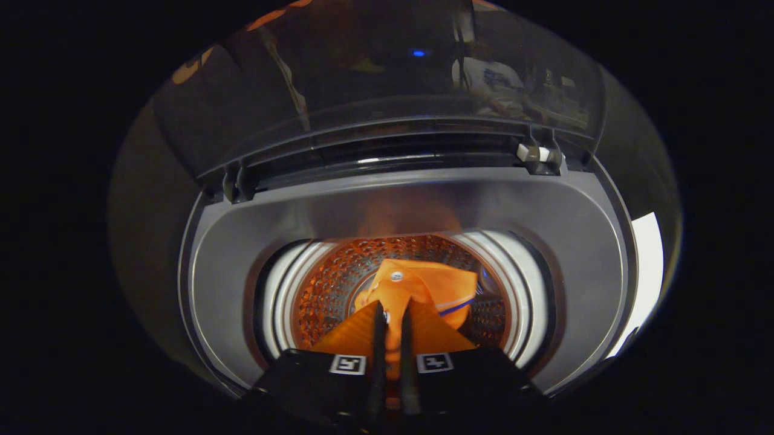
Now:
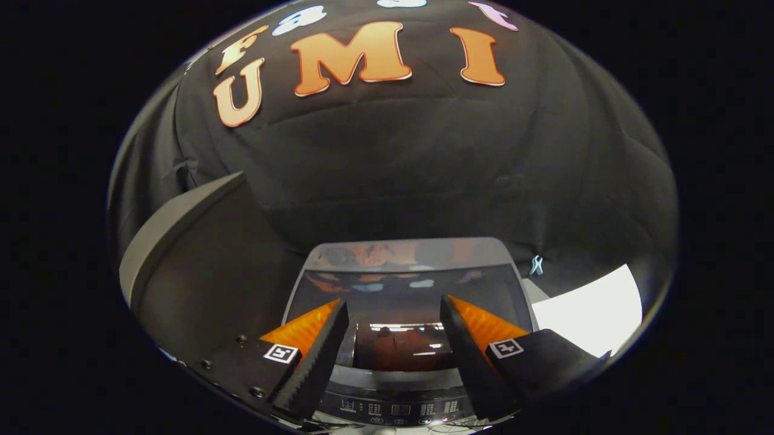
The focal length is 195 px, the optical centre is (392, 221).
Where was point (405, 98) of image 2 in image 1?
out of view
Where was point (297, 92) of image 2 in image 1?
out of view
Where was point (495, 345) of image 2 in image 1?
on the gripper
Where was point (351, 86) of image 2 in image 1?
out of view
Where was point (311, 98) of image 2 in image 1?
out of view
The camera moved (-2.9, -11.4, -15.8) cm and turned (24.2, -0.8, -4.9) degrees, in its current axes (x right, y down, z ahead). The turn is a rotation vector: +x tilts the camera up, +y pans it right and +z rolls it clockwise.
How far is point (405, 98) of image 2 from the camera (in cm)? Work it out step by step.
In image 1: out of view, so can't triangulate
Estimated depth ≈ 48.2 cm
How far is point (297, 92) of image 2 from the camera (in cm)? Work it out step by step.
In image 1: out of view, so can't triangulate
Estimated depth ≈ 43.3 cm
